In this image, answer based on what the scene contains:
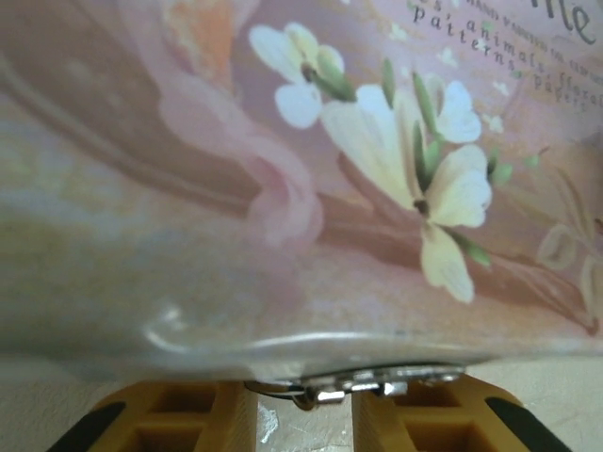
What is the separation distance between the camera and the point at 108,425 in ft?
0.19

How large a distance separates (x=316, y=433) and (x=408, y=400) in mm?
58

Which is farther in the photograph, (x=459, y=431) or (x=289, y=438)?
(x=289, y=438)

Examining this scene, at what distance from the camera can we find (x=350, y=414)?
7.0cm

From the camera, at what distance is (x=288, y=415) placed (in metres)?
0.12

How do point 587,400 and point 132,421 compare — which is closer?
point 132,421

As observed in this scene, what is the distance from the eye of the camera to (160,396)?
0.217 feet

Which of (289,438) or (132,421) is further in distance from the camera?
(289,438)

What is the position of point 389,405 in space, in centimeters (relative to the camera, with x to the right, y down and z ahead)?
(1.5, 3.0, 6.1)

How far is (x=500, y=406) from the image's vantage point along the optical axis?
61mm

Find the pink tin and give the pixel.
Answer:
(283, 188)

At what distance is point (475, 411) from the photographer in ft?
0.19

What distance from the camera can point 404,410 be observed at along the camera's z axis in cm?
6.0

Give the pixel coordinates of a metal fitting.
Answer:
(363, 381)

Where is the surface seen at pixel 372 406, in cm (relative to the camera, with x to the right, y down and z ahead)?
(1.2, 3.0, 6.1)

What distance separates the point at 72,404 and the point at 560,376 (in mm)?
219

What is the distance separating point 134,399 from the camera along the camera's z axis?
6.5 centimetres

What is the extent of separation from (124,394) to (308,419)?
0.07 meters

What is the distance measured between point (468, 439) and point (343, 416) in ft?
0.25
